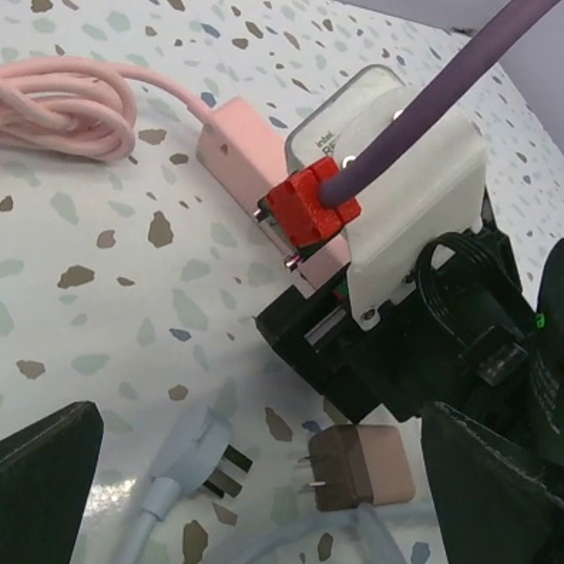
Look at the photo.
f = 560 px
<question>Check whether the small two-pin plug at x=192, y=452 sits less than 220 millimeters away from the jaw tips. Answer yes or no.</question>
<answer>yes</answer>
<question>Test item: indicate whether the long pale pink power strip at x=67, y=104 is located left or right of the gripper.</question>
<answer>I'd say left.</answer>
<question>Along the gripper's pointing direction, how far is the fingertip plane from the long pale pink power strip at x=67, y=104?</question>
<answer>About 16.6 centimeters, forward only.</answer>
